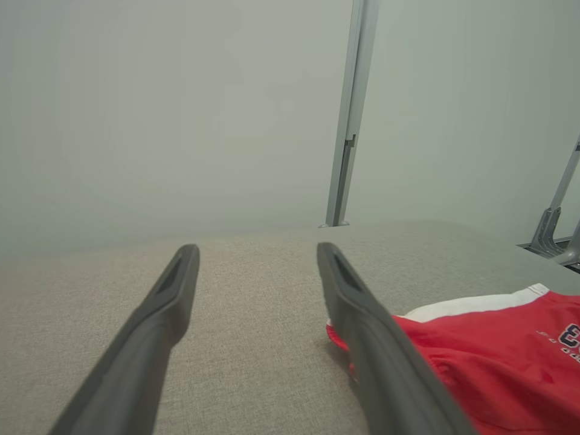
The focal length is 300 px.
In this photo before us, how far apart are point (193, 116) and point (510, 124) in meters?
0.981

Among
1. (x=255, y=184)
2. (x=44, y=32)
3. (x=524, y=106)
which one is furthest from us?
(x=524, y=106)

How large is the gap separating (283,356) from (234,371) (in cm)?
4.5

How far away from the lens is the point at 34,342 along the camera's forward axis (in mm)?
241

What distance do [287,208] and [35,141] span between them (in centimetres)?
60.3

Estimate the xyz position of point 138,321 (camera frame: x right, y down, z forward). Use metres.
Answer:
(-0.037, 0.025, 0.067)

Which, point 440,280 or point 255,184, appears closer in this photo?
point 440,280

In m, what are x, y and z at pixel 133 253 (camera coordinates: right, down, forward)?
(-0.232, 0.053, 0.417)

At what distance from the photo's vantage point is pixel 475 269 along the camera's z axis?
1.445ft

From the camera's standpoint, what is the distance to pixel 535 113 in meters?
1.022

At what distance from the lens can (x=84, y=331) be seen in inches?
10.21

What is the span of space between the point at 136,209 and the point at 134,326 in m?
0.715

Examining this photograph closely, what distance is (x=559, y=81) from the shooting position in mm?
1005

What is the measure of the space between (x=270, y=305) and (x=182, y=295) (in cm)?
25.3

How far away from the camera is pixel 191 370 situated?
0.768 feet

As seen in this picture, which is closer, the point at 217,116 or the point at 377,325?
the point at 377,325

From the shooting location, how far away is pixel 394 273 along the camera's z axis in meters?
0.404

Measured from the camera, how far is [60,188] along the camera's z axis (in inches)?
24.21

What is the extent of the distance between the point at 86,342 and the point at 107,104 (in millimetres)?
534

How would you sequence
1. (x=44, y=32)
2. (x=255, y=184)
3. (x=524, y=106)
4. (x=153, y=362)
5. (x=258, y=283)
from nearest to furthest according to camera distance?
(x=153, y=362), (x=258, y=283), (x=44, y=32), (x=255, y=184), (x=524, y=106)

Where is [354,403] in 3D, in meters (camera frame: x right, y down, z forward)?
(0.049, 0.143, 0.225)

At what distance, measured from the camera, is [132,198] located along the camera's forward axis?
0.681 metres

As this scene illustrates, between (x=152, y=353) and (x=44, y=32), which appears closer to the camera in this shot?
(x=152, y=353)
